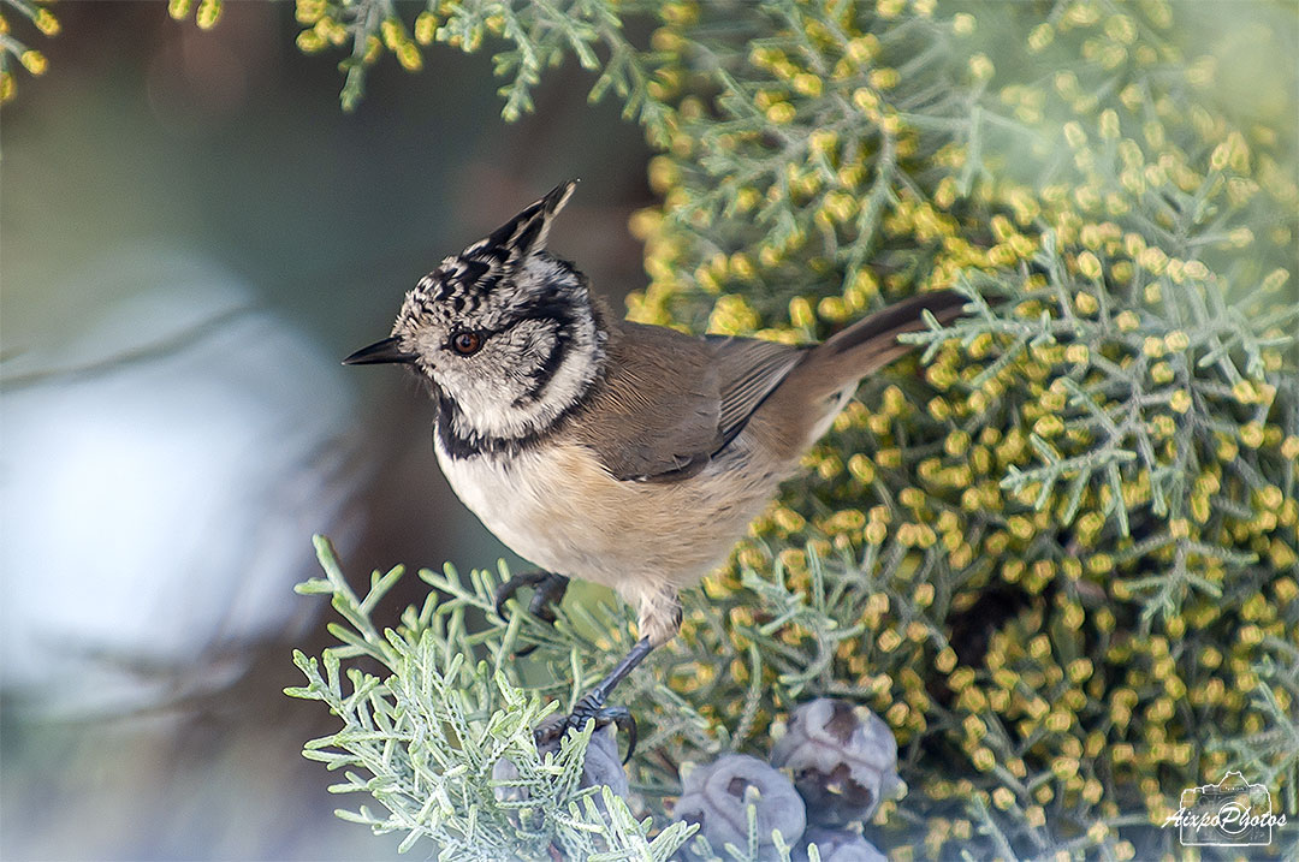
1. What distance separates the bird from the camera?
24.5 cm
